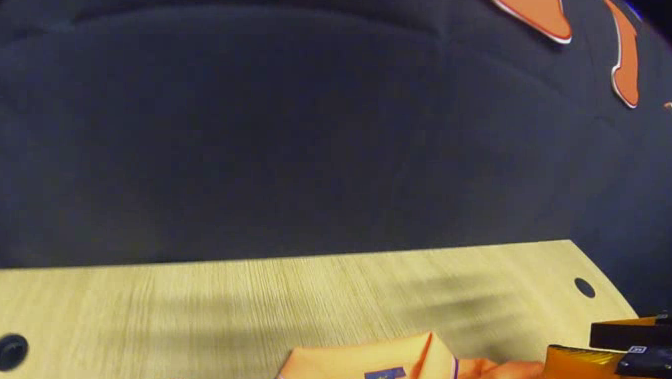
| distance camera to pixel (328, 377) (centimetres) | 24 |
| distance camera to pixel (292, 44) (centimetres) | 24 |
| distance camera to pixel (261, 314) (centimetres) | 32 |
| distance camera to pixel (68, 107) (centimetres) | 20 |
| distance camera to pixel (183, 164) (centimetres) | 28 |
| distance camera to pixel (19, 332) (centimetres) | 19 |
